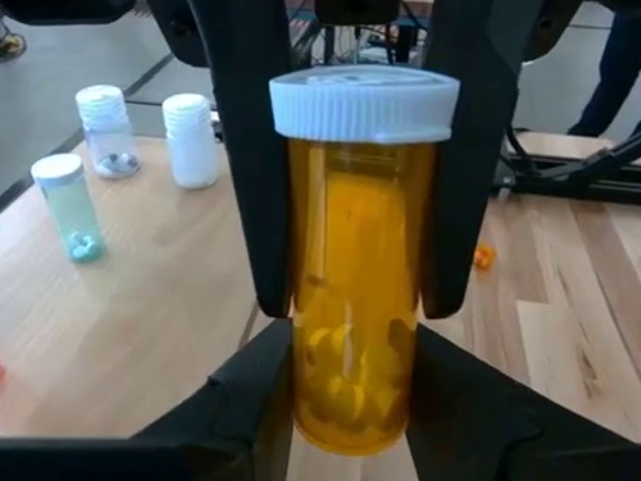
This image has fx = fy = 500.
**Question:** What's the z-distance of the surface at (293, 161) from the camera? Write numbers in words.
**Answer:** eight centimetres

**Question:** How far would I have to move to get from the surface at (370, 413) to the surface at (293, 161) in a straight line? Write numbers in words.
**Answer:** five centimetres

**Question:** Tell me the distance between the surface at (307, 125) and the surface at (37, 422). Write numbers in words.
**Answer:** twenty-two centimetres

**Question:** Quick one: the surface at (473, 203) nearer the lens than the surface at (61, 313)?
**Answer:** yes

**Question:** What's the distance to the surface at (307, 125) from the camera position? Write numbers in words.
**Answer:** seven centimetres

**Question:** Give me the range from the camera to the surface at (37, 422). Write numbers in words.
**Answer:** twenty-two centimetres

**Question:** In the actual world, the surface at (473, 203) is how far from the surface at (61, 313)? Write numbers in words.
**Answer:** twenty-five centimetres

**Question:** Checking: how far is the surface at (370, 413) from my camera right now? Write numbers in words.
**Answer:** nine centimetres

